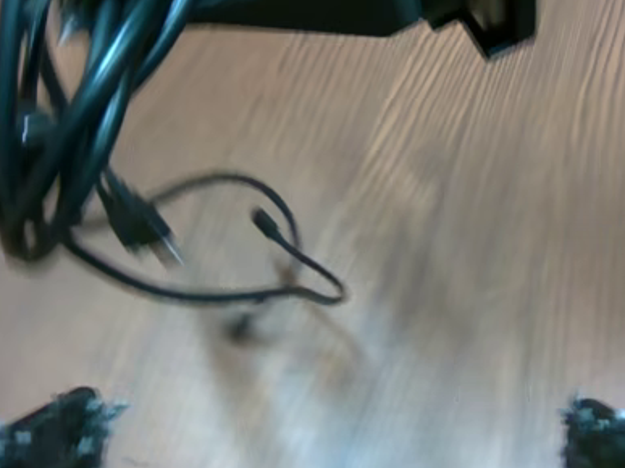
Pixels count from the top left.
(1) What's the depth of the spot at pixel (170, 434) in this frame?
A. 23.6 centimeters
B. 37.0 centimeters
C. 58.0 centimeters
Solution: B.
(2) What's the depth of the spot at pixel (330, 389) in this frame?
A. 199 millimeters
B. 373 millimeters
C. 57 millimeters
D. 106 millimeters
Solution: B.
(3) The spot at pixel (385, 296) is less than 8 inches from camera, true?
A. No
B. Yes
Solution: A.
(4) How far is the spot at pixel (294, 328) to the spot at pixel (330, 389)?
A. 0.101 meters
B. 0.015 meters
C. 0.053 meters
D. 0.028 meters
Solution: C.
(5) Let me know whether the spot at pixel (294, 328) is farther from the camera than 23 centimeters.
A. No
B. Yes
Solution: B.
